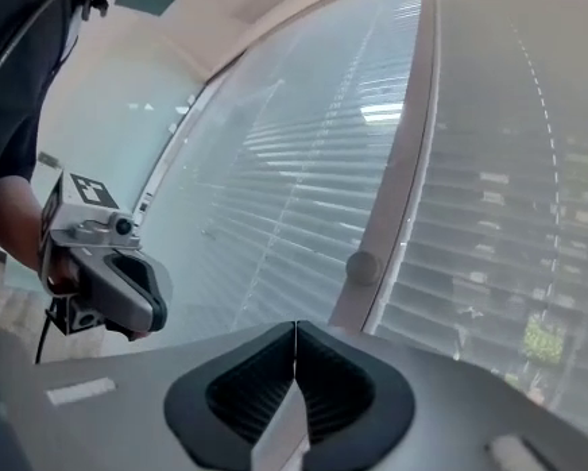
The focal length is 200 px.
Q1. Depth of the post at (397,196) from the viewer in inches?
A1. 7

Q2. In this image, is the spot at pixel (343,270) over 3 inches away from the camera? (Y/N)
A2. Y.

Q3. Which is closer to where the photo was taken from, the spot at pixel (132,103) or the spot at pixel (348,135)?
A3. spot at pixel (348,135)

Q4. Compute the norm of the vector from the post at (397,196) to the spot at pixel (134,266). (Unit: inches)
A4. 10

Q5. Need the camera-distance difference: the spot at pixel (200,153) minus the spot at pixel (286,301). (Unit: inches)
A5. 17

